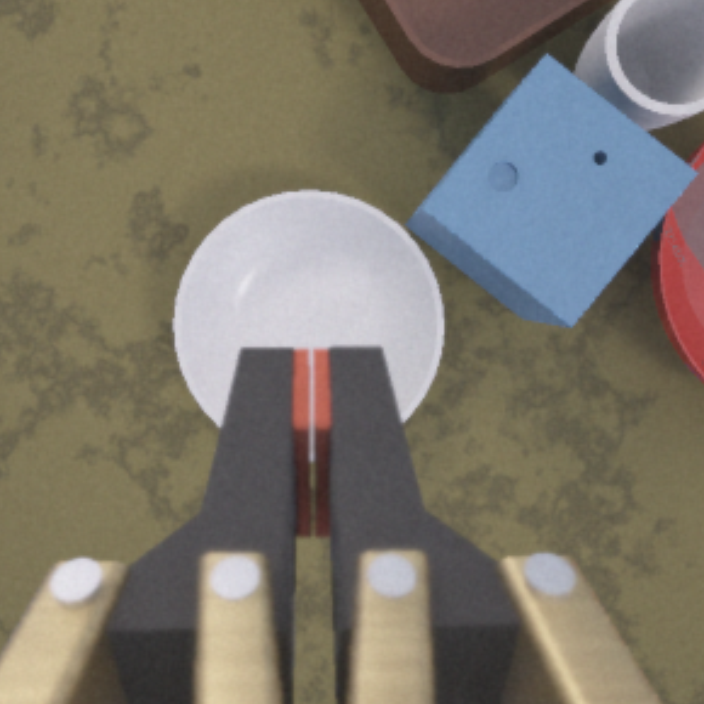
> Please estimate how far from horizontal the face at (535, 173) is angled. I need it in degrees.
0°
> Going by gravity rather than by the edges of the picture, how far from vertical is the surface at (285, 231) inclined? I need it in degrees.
49°
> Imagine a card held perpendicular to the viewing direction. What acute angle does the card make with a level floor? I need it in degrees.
5°
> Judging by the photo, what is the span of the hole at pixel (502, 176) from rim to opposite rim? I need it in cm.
1cm
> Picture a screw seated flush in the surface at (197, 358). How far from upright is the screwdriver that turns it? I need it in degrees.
53°
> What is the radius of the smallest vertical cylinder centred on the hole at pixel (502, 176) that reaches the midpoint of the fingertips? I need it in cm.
9cm
